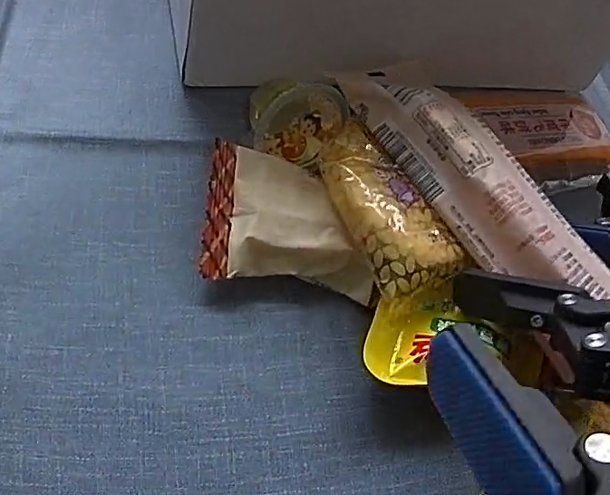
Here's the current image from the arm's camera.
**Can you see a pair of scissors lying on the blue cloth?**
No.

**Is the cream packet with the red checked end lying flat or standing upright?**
It is lying flat on its side.

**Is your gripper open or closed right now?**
It looks open.

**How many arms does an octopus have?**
An octopus has eight arms.

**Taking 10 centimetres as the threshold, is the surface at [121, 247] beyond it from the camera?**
Yes

